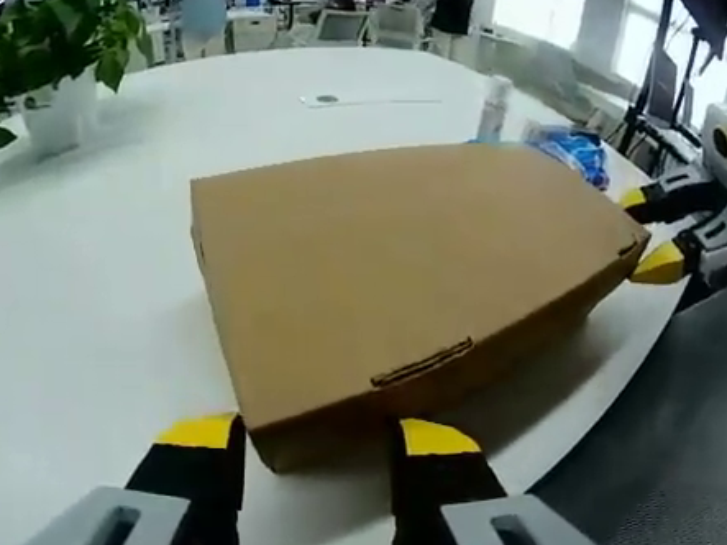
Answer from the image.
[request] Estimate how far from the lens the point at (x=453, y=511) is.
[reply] Approximately 0.057 m.
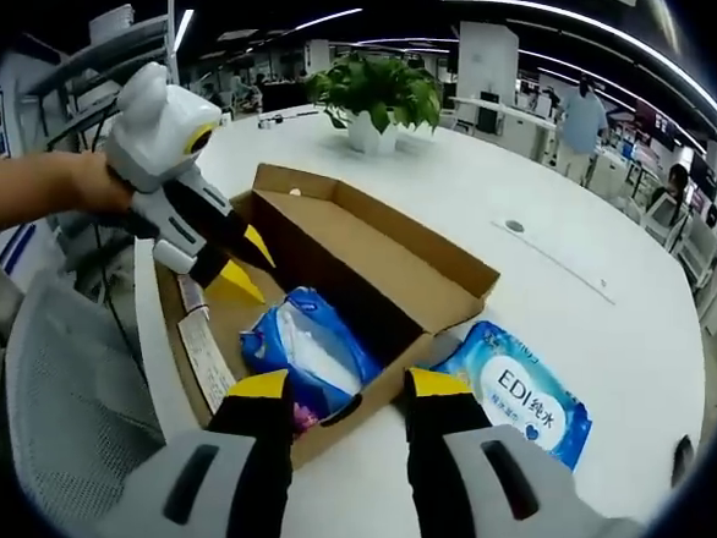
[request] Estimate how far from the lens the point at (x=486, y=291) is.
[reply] Approximately 0.261 m.
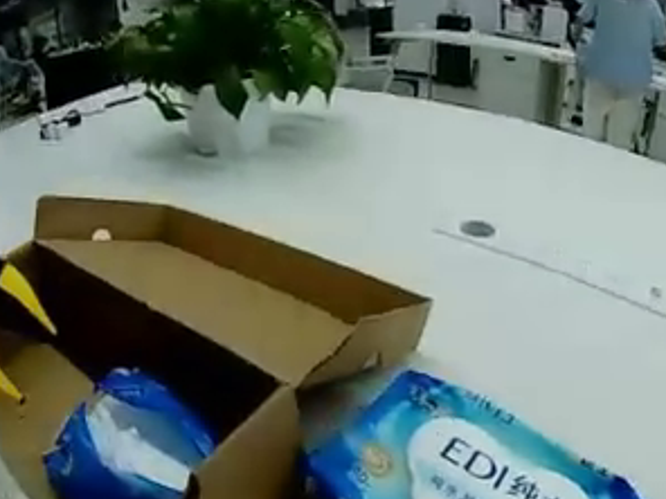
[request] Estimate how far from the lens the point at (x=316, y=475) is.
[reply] Approximately 0.208 m.
